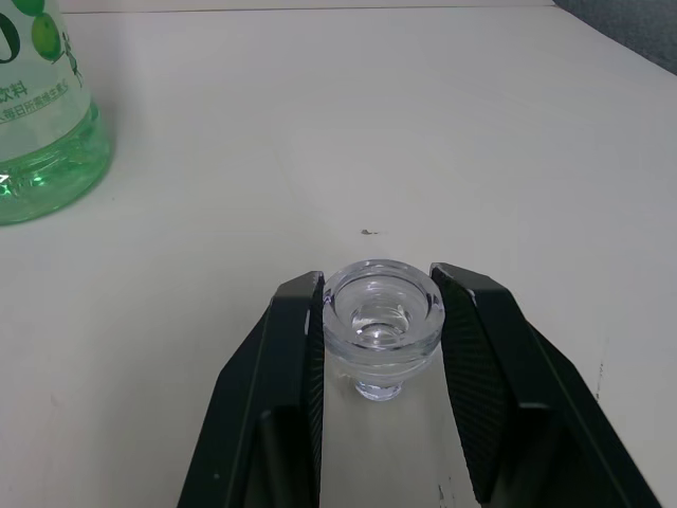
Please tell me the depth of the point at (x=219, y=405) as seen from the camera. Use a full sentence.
The camera sees the point at (x=219, y=405) at a depth of 0.060 m.

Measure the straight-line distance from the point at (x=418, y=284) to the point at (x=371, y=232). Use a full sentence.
The direct distance between the point at (x=418, y=284) and the point at (x=371, y=232) works out to 0.060 m.

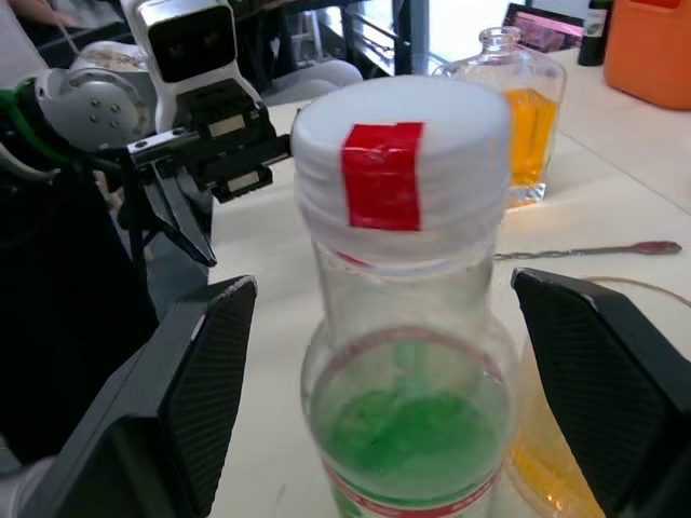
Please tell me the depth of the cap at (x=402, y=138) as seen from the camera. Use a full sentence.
The camera sees the cap at (x=402, y=138) at a depth of 0.062 m.

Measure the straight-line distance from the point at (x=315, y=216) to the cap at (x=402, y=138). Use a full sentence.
The direct distance between the point at (x=315, y=216) and the cap at (x=402, y=138) works out to 0.018 m.

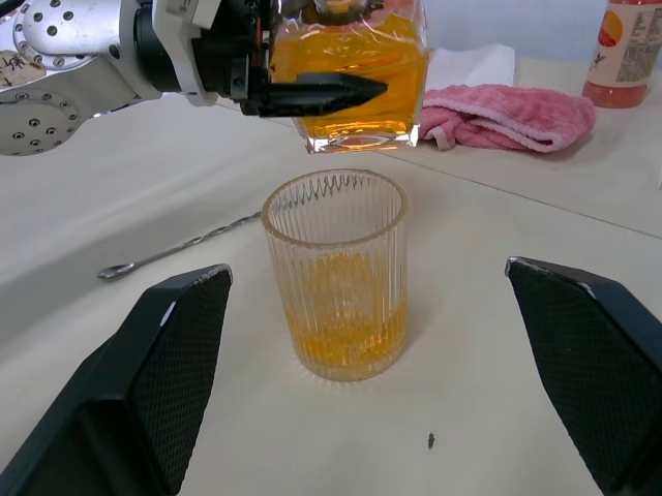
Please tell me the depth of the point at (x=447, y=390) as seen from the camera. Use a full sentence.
The camera sees the point at (x=447, y=390) at a depth of 0.209 m.

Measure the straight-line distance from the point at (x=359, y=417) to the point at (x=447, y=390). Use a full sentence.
The direct distance between the point at (x=359, y=417) and the point at (x=447, y=390) works out to 0.048 m.

